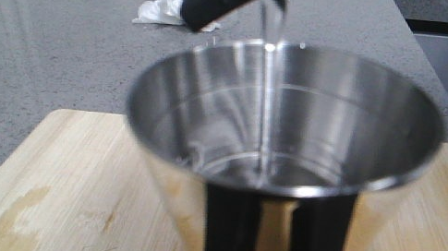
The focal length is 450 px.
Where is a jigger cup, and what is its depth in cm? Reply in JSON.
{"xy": [263, 172], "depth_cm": 9.6}
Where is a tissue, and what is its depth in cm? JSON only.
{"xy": [163, 11], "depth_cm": 49.4}
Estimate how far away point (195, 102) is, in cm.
8.5
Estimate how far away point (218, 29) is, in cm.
50.5
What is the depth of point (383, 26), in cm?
55.8
